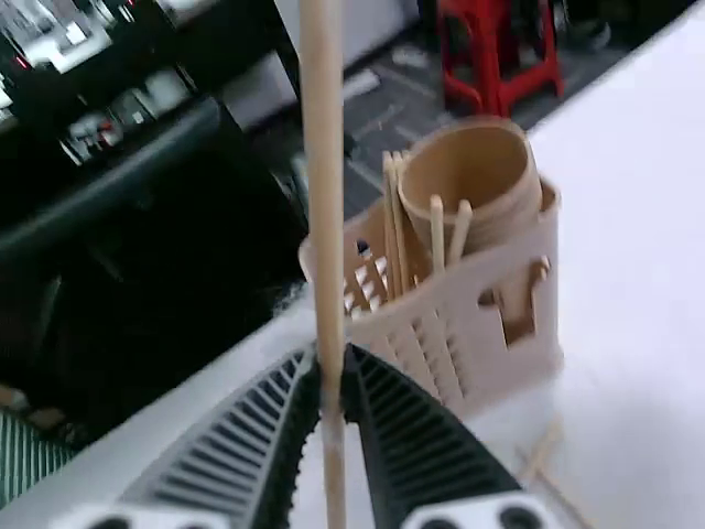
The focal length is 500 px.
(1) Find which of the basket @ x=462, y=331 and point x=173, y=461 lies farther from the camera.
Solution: The basket @ x=462, y=331.
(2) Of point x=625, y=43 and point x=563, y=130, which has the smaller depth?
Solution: Point x=563, y=130.
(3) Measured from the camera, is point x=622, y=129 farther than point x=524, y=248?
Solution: Yes.
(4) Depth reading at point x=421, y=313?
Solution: Roughly 27.9 cm.
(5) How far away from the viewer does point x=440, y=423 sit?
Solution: Roughly 10.3 cm.
